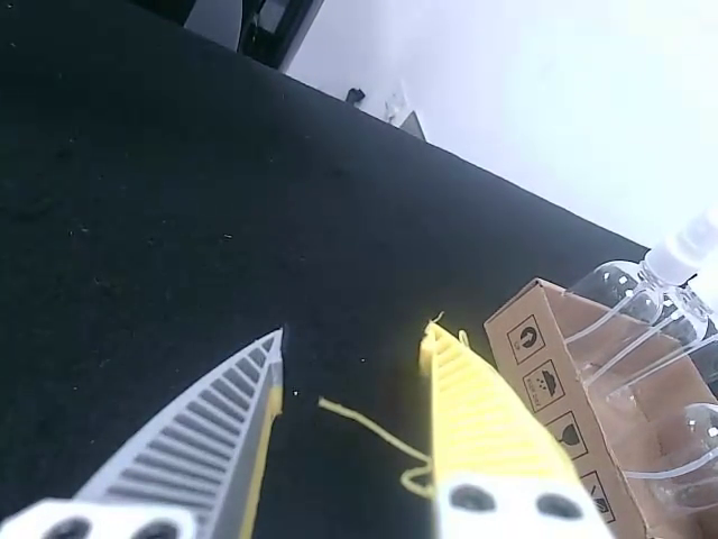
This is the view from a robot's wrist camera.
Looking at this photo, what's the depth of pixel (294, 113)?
About 38.6 cm
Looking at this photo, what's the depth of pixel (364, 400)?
About 25.0 cm
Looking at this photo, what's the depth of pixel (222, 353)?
About 22.4 cm
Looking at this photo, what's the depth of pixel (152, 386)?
About 19.8 cm
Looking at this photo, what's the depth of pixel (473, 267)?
About 38.4 cm
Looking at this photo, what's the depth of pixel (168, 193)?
About 26.6 cm
